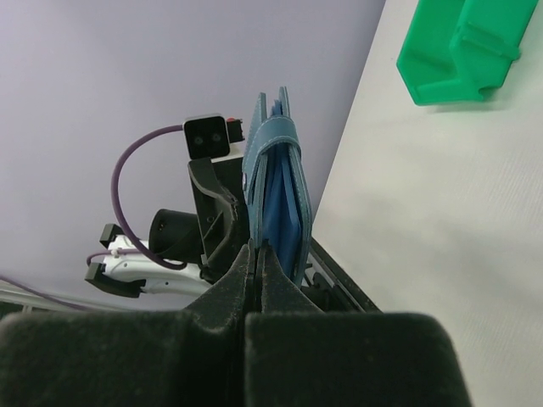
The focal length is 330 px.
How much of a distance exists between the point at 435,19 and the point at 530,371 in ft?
1.338

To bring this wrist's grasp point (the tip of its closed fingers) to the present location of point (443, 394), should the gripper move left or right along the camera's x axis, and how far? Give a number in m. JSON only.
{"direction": "right", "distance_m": 0.021}

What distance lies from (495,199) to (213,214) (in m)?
0.278

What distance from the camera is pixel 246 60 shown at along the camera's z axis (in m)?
0.792

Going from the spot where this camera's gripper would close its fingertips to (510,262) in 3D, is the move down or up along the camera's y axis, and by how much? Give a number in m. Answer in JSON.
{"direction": "down", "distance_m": 0.032}

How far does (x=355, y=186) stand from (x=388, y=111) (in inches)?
5.98

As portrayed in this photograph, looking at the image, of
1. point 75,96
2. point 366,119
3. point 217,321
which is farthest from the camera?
point 75,96

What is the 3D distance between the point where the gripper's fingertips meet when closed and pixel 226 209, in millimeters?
87

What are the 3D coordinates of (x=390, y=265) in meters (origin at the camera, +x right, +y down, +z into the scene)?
(0.167, 0.087, 0.476)

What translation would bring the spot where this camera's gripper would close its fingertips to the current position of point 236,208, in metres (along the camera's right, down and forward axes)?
(-0.017, -0.018, 0.060)

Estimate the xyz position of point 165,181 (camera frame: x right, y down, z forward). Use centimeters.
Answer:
(-27.0, -5.9, 83.2)

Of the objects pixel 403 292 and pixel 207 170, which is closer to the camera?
pixel 207 170

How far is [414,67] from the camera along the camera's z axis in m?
0.440

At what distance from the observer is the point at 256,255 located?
5.06 inches

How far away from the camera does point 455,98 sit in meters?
0.383

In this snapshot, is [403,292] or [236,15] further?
[236,15]

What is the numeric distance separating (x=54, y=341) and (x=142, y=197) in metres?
0.864

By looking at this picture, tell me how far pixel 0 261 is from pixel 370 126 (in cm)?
94.0

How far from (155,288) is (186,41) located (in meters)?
0.558

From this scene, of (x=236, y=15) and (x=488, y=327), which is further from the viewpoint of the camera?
(x=236, y=15)

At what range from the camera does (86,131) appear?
78.1 cm

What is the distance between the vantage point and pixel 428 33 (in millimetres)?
430

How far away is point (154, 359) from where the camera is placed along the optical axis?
31mm

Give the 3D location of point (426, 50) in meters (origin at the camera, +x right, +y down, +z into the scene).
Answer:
(0.201, -0.204, 0.435)

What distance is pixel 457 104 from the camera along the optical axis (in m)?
0.424

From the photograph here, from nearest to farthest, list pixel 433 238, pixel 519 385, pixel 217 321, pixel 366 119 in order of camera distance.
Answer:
pixel 217 321 < pixel 519 385 < pixel 433 238 < pixel 366 119

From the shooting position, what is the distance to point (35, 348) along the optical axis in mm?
32
